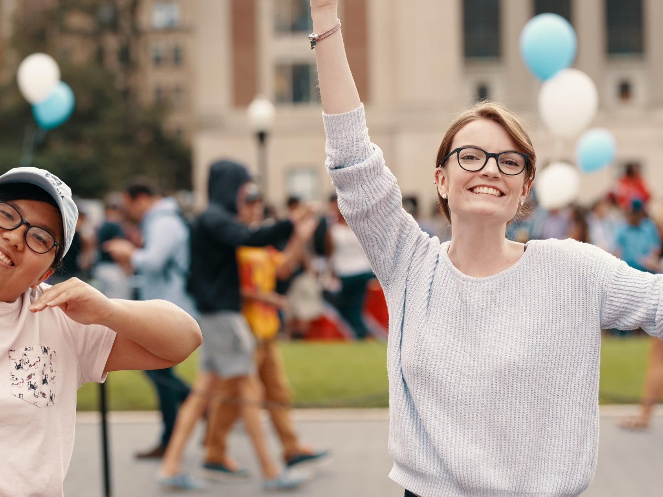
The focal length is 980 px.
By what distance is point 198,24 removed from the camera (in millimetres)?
40891

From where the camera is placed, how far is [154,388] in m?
9.13

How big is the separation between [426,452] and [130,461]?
17.7ft

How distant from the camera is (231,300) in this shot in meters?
6.60

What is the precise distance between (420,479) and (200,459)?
5.41m

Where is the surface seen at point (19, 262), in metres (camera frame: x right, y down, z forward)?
(-0.71, 0.03, 2.21)

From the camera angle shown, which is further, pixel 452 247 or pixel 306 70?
pixel 306 70

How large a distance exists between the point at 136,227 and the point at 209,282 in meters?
9.64

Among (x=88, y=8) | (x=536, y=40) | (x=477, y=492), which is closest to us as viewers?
(x=477, y=492)

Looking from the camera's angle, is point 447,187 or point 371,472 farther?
point 371,472

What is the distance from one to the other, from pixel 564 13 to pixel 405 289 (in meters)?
53.3

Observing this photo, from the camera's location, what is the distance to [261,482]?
686cm

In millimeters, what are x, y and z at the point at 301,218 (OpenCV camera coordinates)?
(-199, -196, 6472)

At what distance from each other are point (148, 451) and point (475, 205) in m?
5.67

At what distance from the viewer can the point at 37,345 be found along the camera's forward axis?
228 cm

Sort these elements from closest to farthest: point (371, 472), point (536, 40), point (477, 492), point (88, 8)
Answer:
point (477, 492), point (371, 472), point (536, 40), point (88, 8)

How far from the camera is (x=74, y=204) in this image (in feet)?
7.62

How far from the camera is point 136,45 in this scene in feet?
140

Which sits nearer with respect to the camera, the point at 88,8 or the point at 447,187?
the point at 447,187

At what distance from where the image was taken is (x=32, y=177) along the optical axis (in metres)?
2.21

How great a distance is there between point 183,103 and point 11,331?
6750 centimetres

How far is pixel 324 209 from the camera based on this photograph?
1470cm

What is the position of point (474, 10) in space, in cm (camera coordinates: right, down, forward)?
(765, -1278, 5269)
